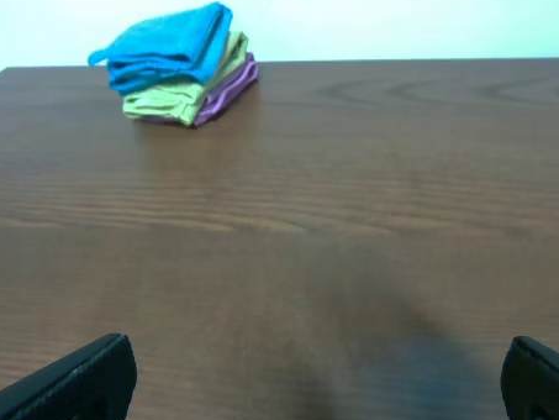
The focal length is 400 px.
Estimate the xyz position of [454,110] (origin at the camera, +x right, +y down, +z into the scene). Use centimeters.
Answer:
(20.5, -11.6, 45.2)

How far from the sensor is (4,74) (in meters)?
0.659

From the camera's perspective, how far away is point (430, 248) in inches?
12.02

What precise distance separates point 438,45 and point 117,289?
1.749 feet

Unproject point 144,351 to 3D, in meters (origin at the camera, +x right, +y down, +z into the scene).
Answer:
(-0.088, 0.093, 0.269)

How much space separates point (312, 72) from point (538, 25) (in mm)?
324

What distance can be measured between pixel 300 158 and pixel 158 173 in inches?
5.69

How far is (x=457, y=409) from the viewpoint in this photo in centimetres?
21.6

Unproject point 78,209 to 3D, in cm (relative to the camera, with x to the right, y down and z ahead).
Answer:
(-18.6, 0.0, 38.9)

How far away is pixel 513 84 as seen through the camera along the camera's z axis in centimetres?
48.7

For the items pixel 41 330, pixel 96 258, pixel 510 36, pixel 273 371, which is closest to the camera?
pixel 273 371

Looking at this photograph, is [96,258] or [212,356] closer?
[212,356]

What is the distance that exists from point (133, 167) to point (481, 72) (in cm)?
45.7

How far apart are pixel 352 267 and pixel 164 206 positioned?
0.603ft

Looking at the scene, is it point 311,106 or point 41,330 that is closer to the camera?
point 41,330

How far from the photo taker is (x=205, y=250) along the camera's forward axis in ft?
1.089

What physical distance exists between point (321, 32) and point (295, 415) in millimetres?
528

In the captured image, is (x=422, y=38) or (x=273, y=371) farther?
(x=422, y=38)

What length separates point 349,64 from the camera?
0.573m

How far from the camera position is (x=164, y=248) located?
339mm

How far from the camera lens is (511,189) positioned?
1.129ft

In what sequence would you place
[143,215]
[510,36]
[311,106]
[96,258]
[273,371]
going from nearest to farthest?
[273,371] < [96,258] < [143,215] < [311,106] < [510,36]

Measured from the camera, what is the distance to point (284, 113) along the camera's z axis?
1.592 feet
